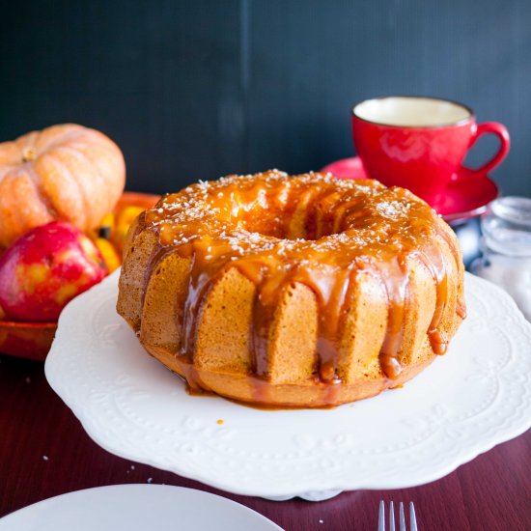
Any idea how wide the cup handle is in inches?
~1.3 in
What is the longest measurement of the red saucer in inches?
~5.8 in
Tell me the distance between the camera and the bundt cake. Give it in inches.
~26.9 in
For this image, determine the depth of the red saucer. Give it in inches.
~38.1 in
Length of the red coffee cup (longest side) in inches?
~5.0 in
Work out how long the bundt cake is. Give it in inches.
~8.4 in
